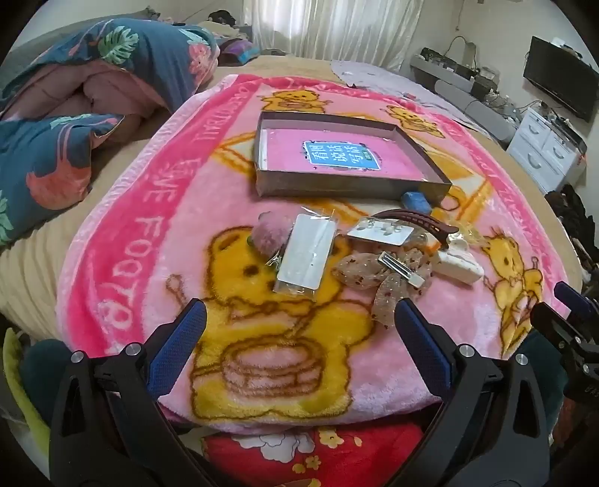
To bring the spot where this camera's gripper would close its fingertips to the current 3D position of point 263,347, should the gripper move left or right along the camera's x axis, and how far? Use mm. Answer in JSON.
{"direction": "left", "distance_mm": 30}

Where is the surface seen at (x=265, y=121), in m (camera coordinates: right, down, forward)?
(-0.065, -0.234, 0.416)

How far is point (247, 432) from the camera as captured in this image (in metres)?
0.18

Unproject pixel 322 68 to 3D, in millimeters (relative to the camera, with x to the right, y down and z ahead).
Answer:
(135, -961, 1043)

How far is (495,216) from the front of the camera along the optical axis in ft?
1.11

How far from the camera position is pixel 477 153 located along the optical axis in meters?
0.53

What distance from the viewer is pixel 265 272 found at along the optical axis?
0.21 m

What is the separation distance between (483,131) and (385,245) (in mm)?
1169

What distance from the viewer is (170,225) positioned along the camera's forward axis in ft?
0.81

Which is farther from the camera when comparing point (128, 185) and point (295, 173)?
point (128, 185)

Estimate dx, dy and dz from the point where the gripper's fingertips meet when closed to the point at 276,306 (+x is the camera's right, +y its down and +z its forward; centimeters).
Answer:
(-1.9, 2.5, 6.5)

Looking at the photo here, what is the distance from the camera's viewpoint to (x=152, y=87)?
0.36m

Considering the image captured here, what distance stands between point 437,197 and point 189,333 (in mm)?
377

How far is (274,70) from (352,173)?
0.93 m

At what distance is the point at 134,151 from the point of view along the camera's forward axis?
38.4 centimetres

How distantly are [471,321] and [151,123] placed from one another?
2.530ft

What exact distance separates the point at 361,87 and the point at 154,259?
0.90 meters

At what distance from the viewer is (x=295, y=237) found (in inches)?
8.63

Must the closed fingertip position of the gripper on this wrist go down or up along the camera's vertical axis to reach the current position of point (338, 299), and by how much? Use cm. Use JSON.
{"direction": "down", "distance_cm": 2.0}

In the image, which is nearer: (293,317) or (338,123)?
(293,317)

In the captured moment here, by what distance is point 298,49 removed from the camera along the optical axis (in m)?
2.00

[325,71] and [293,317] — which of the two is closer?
[293,317]

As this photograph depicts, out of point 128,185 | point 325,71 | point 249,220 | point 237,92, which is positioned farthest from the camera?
point 325,71

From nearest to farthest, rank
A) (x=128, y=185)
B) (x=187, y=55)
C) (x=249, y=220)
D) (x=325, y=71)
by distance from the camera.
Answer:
(x=249, y=220), (x=128, y=185), (x=187, y=55), (x=325, y=71)

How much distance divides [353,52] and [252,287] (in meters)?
3.01

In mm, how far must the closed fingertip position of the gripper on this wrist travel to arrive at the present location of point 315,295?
76

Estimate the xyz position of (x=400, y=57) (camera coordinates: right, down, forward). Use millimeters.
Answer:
(1283, -2284, 2024)
